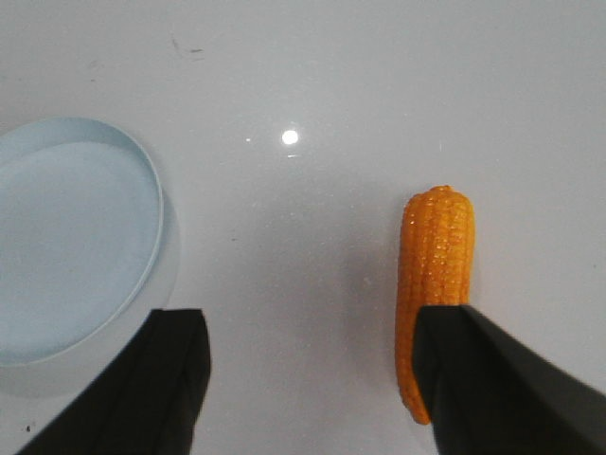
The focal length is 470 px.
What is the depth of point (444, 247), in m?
0.27
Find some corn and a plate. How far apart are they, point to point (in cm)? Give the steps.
Corn: at (436, 237), depth ≈ 27.5 cm
Plate: at (80, 190), depth ≈ 36.8 cm
Offset across the image ≈ 25.4 cm
Depth offset = 36.8 − 27.5 = 9.3 cm
Straight-line distance = √(offset across the image² + depth offset²) = √(25.4² + 9.3²) = 27.0 cm
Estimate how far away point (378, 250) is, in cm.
32.4
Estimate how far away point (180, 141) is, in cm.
37.4
